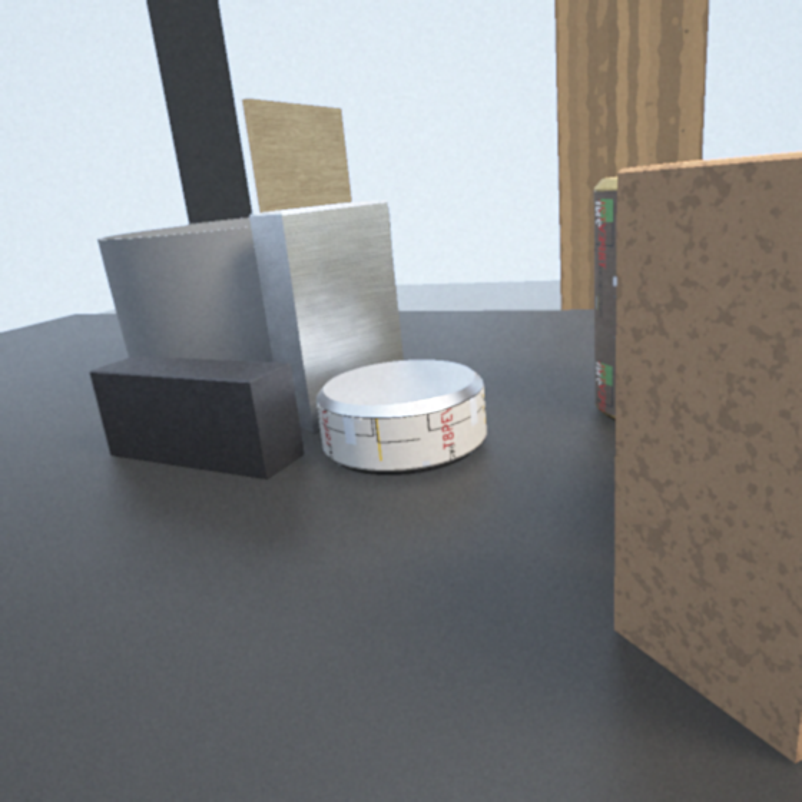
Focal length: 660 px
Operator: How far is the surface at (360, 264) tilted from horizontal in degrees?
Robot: 90
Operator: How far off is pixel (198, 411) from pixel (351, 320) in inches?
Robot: 3.9
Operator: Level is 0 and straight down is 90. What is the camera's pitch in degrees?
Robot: 18
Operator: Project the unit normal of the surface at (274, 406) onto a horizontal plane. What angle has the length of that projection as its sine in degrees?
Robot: 90
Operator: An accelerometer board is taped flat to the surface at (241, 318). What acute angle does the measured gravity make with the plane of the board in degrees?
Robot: 2
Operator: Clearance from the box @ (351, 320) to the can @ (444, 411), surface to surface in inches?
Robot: 0.4
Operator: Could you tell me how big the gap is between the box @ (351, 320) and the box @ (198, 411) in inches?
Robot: 1.1
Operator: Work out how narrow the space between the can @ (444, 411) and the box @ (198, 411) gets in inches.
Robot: 0.4
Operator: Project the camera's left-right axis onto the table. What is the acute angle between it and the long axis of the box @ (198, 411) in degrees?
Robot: 28
